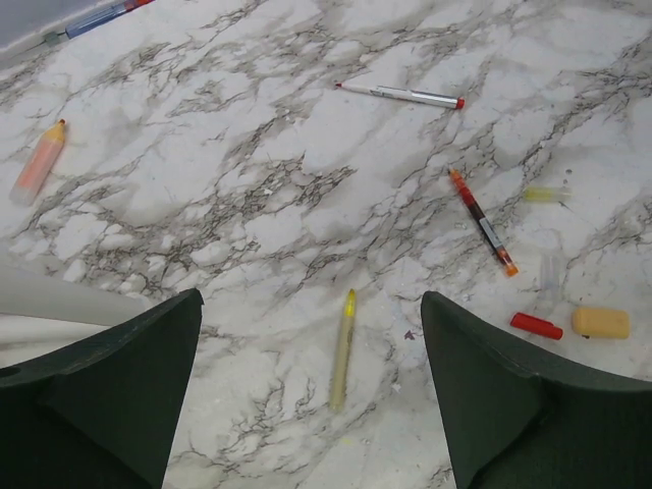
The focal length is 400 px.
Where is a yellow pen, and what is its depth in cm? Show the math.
Pixel: (343, 349)
Opposite edges: (335, 410), (351, 289)
Size in the image = √((351 − 335)² + (410 − 289)²) = 122 px
Real size ≈ 10.5 cm
Depth = focal length × real size / size in the image = 400 × 10.5 / 122 = 34.4 cm
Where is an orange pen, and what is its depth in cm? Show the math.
Pixel: (41, 161)
Opposite edges: (18, 202), (64, 120)
Size in the image = √((64 − 18)² + (202 − 120)²) = 94 px
Real size ≈ 10.2 cm
Depth = focal length × real size / size in the image = 400 × 10.2 / 94 = 43.4 cm
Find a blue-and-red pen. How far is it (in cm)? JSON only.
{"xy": [97, 17], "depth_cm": 48.8}
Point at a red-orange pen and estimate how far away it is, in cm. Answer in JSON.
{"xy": [483, 222], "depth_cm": 37.1}
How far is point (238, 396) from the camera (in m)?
0.353
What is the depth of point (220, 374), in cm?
36.0
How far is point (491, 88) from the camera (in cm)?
41.8
